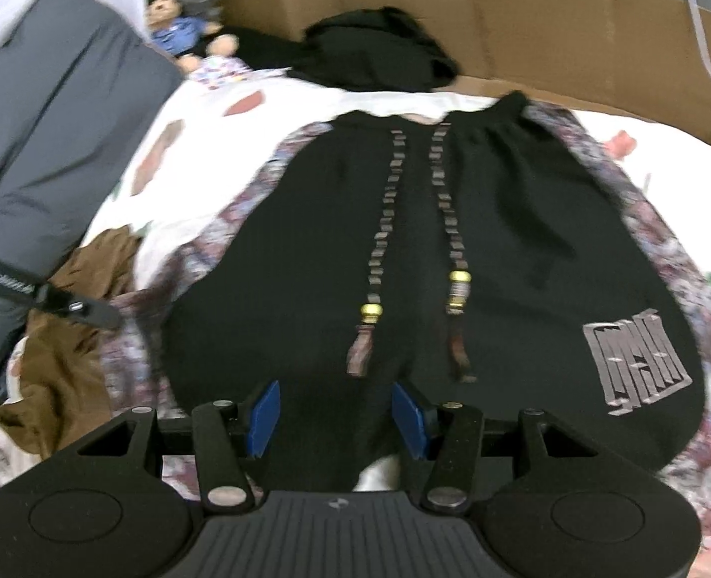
Please give distance of the grey pillow at (52,125) from the black garment at (378,54).
Answer: ~59.1 cm.
Of the two, the black shorts at (443,260) and the black garment at (378,54), which is closest to the camera?
Answer: The black shorts.
What's the distance to the crumpled brown garment at (73,361) from the camera position?
Answer: ~39.4 cm.
Is the spot at pixel (611,171) less than 60 cm away from where the picture was taken? (Y/N)
Answer: Y.
Which one is more in the foreground, the grey pillow at (52,125) or the spot at pixel (353,284)?
Answer: The spot at pixel (353,284).
Tell me the distance from the viewpoint to the spot at pixel (377,344).
Answer: ~31.1 cm.
I need to know which is nearer the camera, the spot at pixel (81,311) or the spot at pixel (555,64).
Answer: The spot at pixel (81,311).
Which sits in front relative to the camera, the spot at pixel (278,450) or the spot at pixel (274,330)?
Answer: The spot at pixel (278,450).
